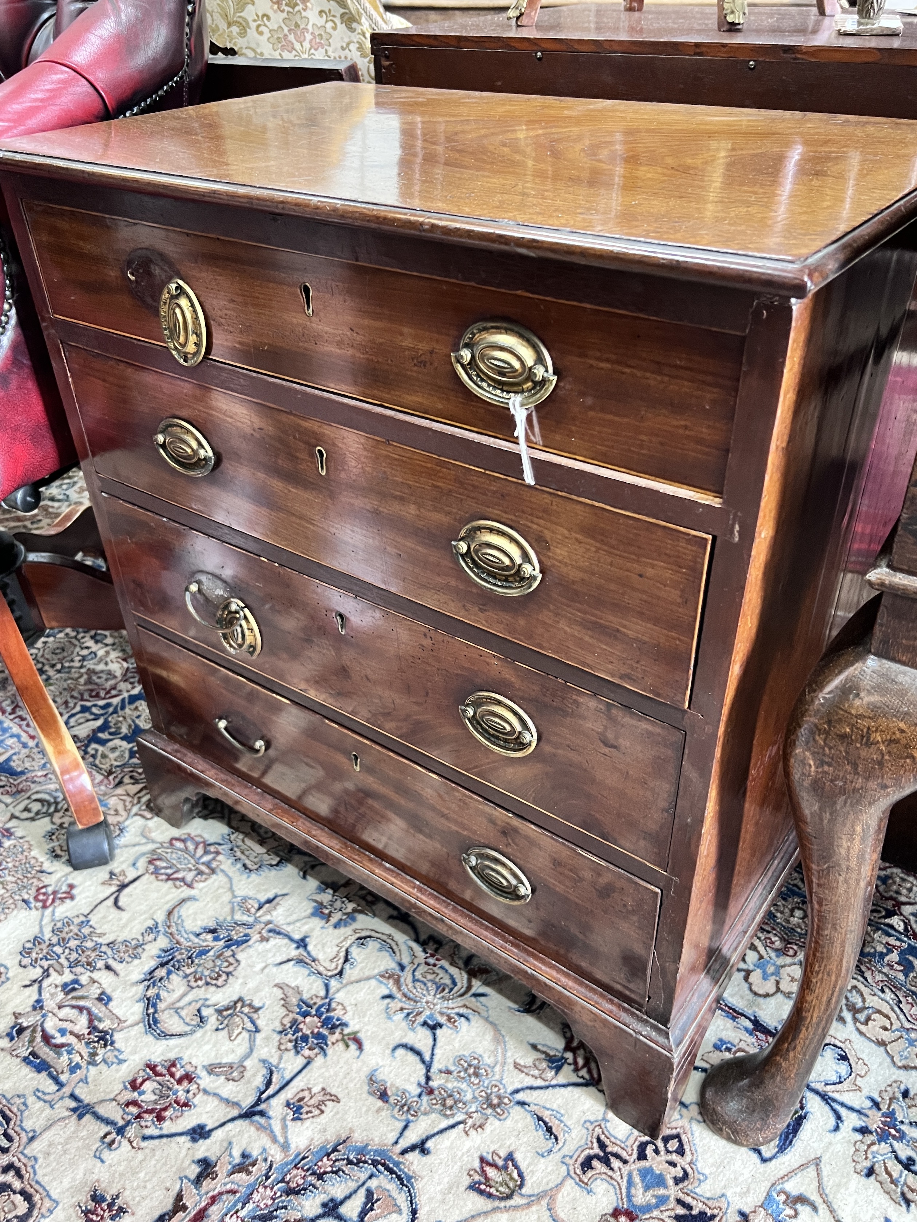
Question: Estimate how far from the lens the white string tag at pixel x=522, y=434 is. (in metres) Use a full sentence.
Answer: The white string tag at pixel x=522, y=434 has a depth from the camera of 0.959 metres.

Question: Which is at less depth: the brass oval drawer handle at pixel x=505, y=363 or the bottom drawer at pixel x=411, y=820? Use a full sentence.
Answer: Of the brass oval drawer handle at pixel x=505, y=363 and the bottom drawer at pixel x=411, y=820, nearest the camera position is the brass oval drawer handle.

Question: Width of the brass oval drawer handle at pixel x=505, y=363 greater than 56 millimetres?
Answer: Yes

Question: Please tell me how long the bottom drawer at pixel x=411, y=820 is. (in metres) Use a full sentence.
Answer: Measured end to end, the bottom drawer at pixel x=411, y=820 is approximately 0.564 metres.

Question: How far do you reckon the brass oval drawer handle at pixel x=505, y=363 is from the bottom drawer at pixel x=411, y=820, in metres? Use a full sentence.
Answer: Between the brass oval drawer handle at pixel x=505, y=363 and the bottom drawer at pixel x=411, y=820, the distance is 0.521 metres.

